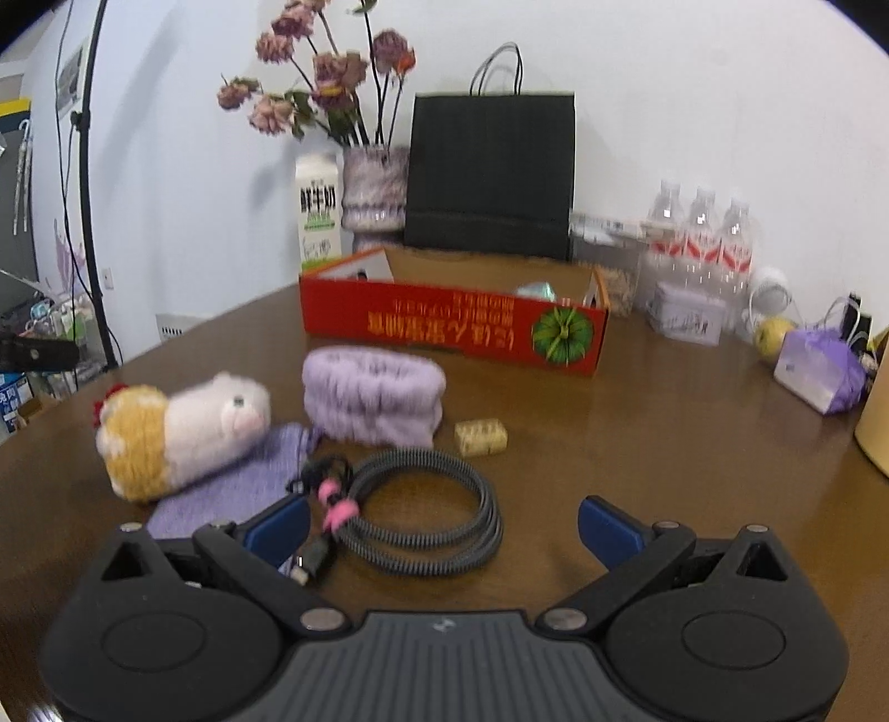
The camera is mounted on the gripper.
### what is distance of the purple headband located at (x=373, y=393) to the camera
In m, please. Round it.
0.25 meters

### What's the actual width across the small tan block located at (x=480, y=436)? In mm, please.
25 millimeters

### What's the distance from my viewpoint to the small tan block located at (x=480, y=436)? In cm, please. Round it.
27 centimeters

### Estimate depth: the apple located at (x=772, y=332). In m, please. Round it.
0.42 meters

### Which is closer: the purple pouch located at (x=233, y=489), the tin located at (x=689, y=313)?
the purple pouch

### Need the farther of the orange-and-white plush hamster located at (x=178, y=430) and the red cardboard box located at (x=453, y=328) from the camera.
the red cardboard box

